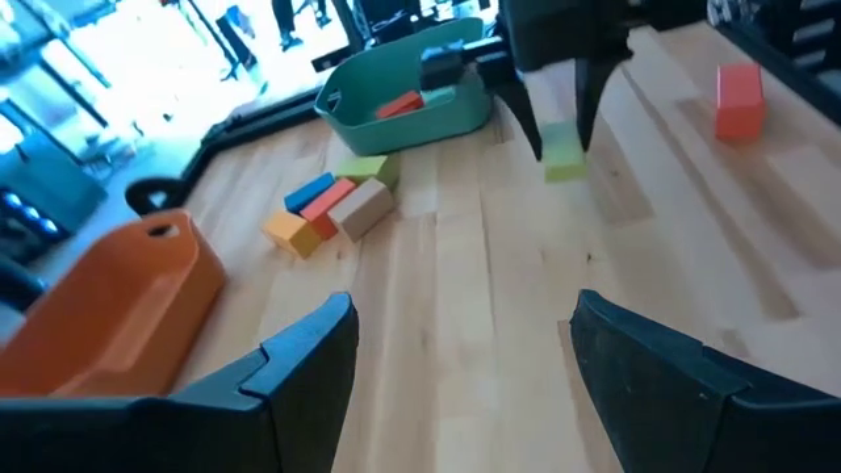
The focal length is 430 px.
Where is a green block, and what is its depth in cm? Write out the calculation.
Position in the image: (565, 164)
Endpoints: (543, 154), (582, 148)
Apparent span = √((582 − 543)² + (154 − 148)²) = 39 px
Real span ≈ 2.9 cm
Depth = focal length × real span ÷ apparent span = 430 × 2.9 ÷ 39 = 32.0 cm
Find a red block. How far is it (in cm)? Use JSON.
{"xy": [740, 116], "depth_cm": 33.3}
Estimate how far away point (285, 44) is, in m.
3.42
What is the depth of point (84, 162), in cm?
318.0
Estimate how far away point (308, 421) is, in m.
0.07
